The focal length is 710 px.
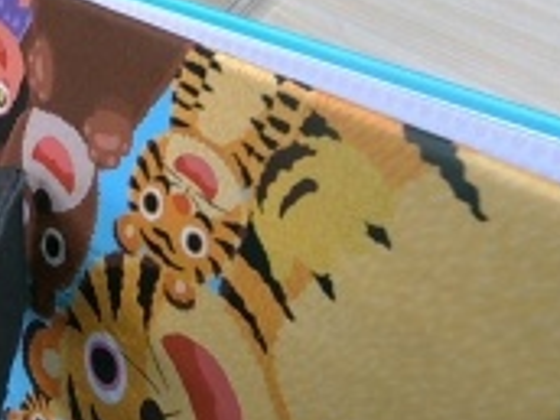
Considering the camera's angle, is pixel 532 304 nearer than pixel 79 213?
Yes

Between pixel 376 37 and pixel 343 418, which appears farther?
pixel 376 37

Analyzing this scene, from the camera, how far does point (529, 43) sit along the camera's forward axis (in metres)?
0.38

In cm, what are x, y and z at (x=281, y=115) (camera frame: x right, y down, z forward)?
(0.0, -0.9, 7.2)

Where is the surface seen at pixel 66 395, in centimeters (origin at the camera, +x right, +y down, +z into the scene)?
(-3.0, 2.6, 9.6)

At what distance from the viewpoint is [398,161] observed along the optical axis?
66 mm

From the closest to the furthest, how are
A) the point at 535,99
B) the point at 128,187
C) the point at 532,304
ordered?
the point at 532,304 → the point at 128,187 → the point at 535,99

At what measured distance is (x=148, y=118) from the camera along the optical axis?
0.08 m

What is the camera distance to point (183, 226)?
3.17 inches

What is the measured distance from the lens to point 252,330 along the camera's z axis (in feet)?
0.25

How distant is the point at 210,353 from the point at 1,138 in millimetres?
48

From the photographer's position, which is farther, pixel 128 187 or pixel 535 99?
pixel 535 99

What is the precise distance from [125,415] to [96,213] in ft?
0.09

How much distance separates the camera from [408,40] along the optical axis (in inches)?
14.94

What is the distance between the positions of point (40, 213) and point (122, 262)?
0.02 metres

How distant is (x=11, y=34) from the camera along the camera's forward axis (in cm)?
9.7

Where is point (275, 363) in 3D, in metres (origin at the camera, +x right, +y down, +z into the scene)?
(-0.001, 0.016, 0.076)

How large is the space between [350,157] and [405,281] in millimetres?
12

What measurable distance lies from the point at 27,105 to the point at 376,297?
56mm

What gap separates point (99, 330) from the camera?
0.298ft

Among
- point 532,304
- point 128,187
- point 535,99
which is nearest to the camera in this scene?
point 532,304

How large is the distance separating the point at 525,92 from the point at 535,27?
0.140 feet

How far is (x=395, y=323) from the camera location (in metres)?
0.07
